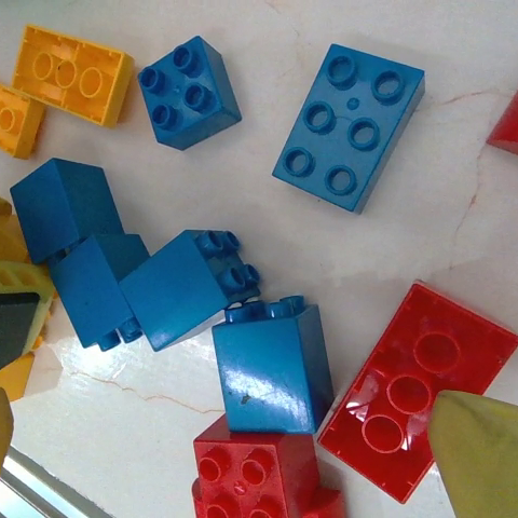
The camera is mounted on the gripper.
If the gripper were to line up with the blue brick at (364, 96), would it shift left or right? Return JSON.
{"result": "right"}

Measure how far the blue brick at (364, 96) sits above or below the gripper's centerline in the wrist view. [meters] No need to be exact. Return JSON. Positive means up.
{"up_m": 0.06}

